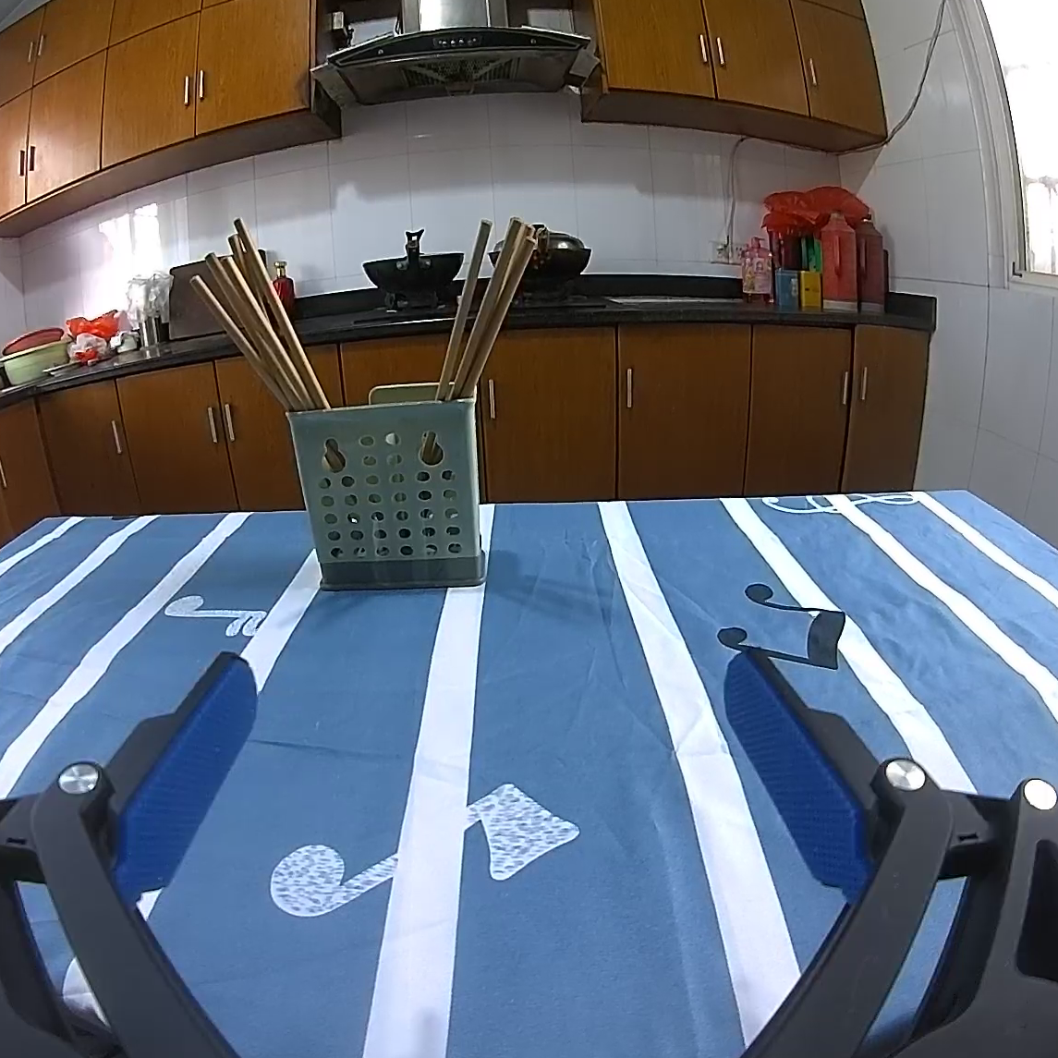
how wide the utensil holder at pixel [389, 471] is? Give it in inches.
I'd say 5.0 inches.

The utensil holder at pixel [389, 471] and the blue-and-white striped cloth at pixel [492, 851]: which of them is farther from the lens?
Farther: the utensil holder

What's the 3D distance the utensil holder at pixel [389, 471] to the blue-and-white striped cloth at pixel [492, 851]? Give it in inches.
~10.2 inches

